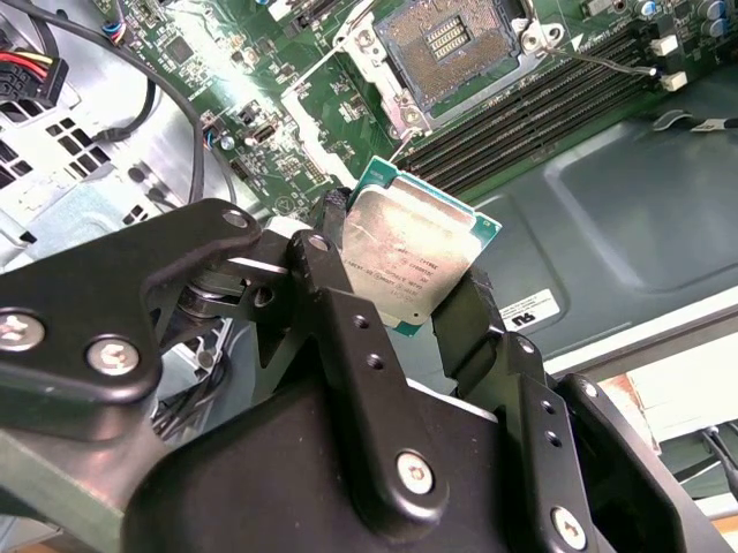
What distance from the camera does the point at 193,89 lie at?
0.824 ft

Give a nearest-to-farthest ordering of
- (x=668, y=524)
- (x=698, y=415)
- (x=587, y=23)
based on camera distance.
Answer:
(x=668, y=524), (x=587, y=23), (x=698, y=415)

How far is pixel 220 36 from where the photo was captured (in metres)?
0.236

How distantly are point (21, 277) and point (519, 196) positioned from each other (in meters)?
0.245

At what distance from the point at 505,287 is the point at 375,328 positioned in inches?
5.54

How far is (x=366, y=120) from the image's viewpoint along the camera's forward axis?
25.9cm

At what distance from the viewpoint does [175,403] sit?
27.5 cm

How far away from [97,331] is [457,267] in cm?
10.5

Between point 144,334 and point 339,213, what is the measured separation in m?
0.079

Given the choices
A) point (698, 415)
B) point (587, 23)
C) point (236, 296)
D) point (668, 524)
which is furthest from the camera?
point (698, 415)

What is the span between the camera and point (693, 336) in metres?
0.150

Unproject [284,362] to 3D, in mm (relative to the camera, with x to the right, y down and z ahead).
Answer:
(-19, 20, 103)

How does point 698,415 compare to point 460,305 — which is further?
point 698,415

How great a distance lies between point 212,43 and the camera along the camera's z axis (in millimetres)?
238

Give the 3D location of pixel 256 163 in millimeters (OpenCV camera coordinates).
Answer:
(-67, -66, 275)

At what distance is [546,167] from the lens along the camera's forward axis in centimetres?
26.8

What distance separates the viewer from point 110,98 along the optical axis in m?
0.264

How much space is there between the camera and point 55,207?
0.668 feet

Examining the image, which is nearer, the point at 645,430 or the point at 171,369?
the point at 171,369

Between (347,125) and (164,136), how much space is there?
113mm

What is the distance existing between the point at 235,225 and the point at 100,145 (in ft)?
0.717

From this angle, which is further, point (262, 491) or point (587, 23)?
point (587, 23)

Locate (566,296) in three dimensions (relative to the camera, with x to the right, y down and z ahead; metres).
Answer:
(0.084, 0.010, 0.191)
